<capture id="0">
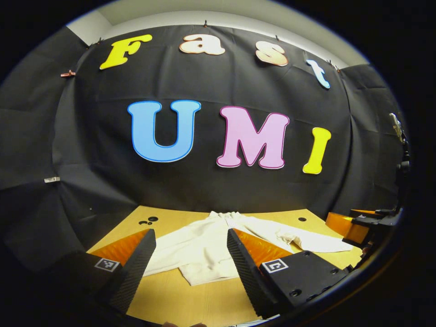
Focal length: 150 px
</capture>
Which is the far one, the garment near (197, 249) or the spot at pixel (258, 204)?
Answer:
the spot at pixel (258, 204)
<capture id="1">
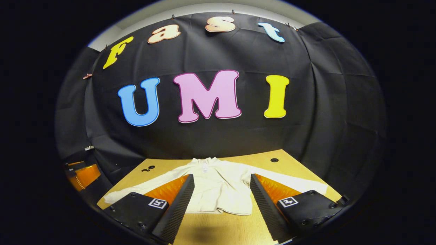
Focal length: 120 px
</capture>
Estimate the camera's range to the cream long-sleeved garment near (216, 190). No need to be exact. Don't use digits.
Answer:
seventeen inches
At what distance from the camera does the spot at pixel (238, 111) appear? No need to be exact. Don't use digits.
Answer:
twenty-six inches
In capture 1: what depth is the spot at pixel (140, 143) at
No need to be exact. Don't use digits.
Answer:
twenty-seven inches
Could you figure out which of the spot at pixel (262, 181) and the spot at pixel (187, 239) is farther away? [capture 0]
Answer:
the spot at pixel (262, 181)
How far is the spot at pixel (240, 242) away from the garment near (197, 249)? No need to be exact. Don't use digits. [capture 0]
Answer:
eighteen inches
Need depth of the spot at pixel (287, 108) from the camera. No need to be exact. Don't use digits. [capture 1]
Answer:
twenty-eight inches
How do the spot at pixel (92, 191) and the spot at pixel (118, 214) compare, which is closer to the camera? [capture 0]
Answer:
the spot at pixel (92, 191)
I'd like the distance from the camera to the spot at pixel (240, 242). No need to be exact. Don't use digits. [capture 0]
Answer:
five inches
